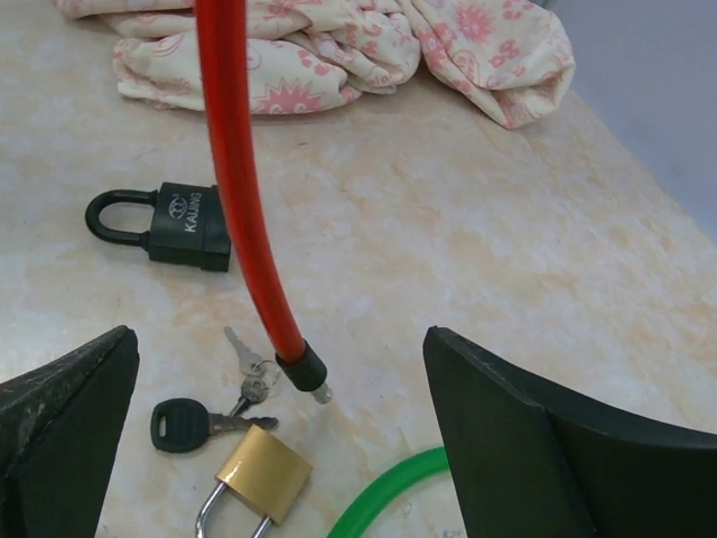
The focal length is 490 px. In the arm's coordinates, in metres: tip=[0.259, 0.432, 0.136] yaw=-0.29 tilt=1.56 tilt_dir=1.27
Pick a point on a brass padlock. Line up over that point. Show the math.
Brass padlock: pixel (261, 478)
Going straight down, the gripper lands at: (232, 455)
Offset right in the picture ≈ 0.014 m
Offset up in the picture ≈ -0.009 m
Picture right, in the arm's axes = (cos(yaw), sin(yaw)) = (cos(-0.29), sin(-0.29)) = (0.958, -0.286)
Picture up, in the arm's axes = (-sin(yaw), cos(yaw)) = (0.286, 0.958)
Move = offset right × picture right + offset up × picture up = 0.014 × (0.958, -0.286) + (-0.009) × (0.286, 0.958) = (0.011, -0.013) m
Target = tip + move = (0.259, 0.432) + (0.011, -0.013) = (0.270, 0.419) m
Length of the move = √(0.011² + (-0.013)²) = 0.017 m
Lined up to begin with (within 0.02 m)? 0.017 < 0.02, so yes
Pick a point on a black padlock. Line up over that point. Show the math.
Black padlock: pixel (166, 224)
Going straight down, the gripper lands at: (232, 455)
Offset right in the picture ≈ -0.051 m
Offset up in the picture ≈ 0.123 m
Picture right, in the arm's axes = (cos(yaw), sin(yaw)) = (cos(-0.29), sin(-0.29)) = (0.958, -0.286)
Picture up, in the arm's axes = (-sin(yaw), cos(yaw)) = (0.286, 0.958)
Move = offset right × picture right + offset up × picture up = -0.051 × (0.958, -0.286) + 0.123 × (0.286, 0.958) = (-0.014, 0.132) m
Target = tip + move = (0.259, 0.432) + (-0.014, 0.132) = (0.245, 0.564) m
Length of the move = √((-0.014)² + 0.132²) = 0.133 m
Lined up to begin with (within 0.02 m)? 0.133 ≥ 0.02, so no
